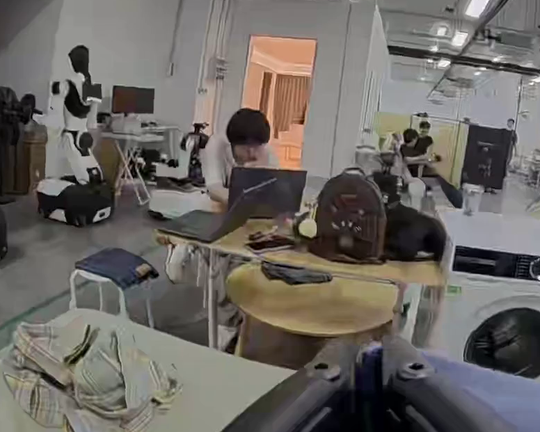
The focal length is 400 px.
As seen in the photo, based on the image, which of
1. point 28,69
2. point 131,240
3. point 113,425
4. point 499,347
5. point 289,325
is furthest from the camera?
point 28,69

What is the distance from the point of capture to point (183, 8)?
554.9cm

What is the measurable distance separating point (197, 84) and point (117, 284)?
4.78 metres

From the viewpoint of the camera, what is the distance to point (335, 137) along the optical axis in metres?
6.01

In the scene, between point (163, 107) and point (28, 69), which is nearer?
point (28, 69)

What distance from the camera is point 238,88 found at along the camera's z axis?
6.17 meters

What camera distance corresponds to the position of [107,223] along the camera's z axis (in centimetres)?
359.9

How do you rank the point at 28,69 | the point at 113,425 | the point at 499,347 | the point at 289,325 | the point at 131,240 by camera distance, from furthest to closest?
the point at 28,69
the point at 131,240
the point at 289,325
the point at 499,347
the point at 113,425

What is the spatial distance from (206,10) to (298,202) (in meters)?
5.09

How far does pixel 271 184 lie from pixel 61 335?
3.005 feet

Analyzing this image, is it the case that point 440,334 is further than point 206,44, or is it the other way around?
point 206,44

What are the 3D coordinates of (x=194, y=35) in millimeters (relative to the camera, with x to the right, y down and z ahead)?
(-1254, -2697, 5633)

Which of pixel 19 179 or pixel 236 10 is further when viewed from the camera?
pixel 236 10

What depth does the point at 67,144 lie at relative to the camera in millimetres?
3298

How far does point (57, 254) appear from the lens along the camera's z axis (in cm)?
277.0

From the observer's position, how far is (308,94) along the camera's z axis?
6033mm

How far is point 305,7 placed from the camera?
566.3 cm

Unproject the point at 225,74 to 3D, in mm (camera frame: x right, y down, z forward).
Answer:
(-774, -2249, 6140)

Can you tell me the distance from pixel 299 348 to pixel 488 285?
117.2 centimetres

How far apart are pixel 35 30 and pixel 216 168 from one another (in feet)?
12.77

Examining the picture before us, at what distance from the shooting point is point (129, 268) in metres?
1.67

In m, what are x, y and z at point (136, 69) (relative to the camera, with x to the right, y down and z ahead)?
(-1.989, -1.998, 5.287)

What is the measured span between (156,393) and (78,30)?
15.898 ft
